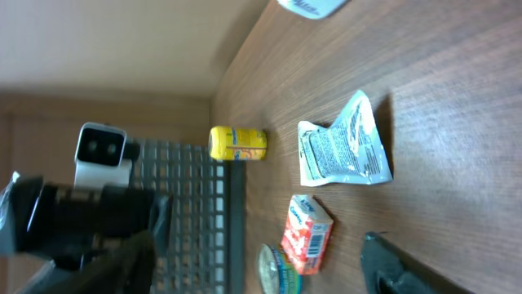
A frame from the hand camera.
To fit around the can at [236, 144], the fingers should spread 5.2 centimeters.
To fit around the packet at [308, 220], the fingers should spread 5.1 centimeters.
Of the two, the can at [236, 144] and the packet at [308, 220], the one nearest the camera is the packet.
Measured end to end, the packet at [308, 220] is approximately 8.0 centimeters.
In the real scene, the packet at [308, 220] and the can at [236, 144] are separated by 20.1 centimeters, point to point.
